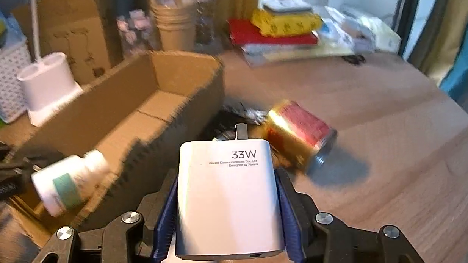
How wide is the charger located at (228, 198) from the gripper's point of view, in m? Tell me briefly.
Measured across, the charger located at (228, 198) comes to 0.045m.
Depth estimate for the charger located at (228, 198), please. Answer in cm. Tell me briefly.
The distance from the camera to the charger located at (228, 198) is 9.6cm.
